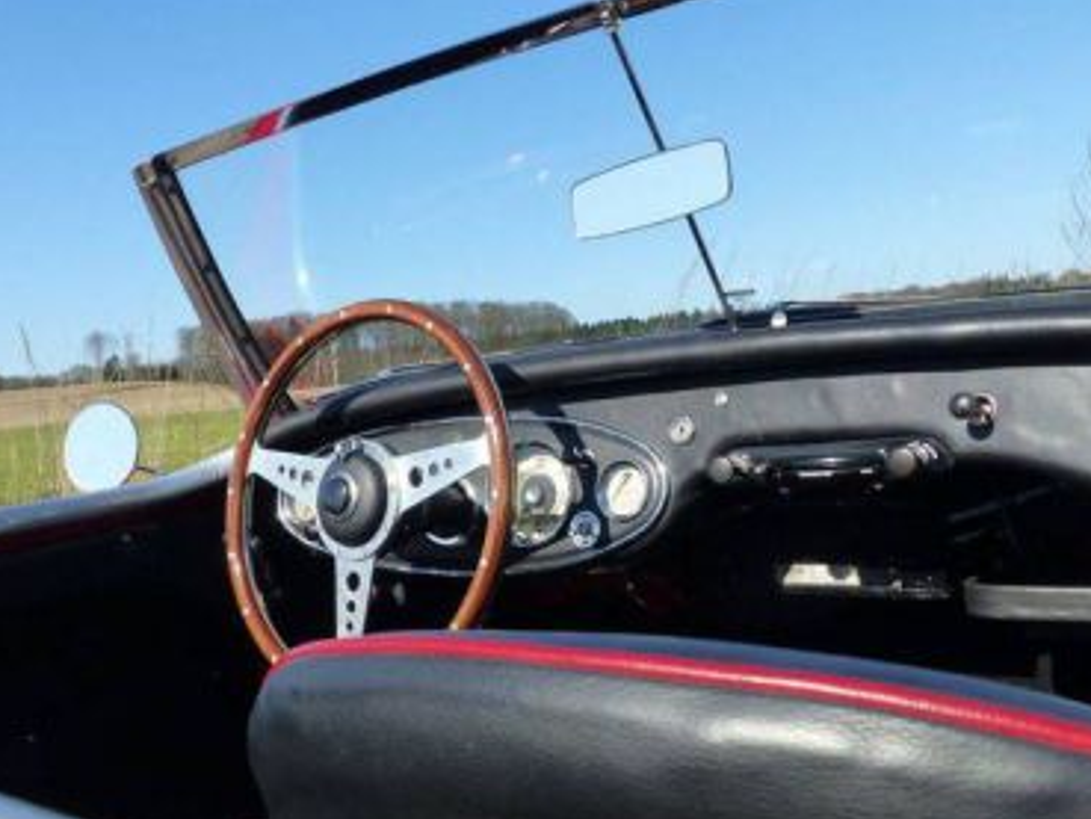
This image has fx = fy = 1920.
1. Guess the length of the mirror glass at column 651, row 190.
About 17 centimetres.
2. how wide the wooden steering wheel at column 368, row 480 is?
About 38 centimetres.
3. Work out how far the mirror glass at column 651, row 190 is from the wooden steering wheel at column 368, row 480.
About 44 centimetres.
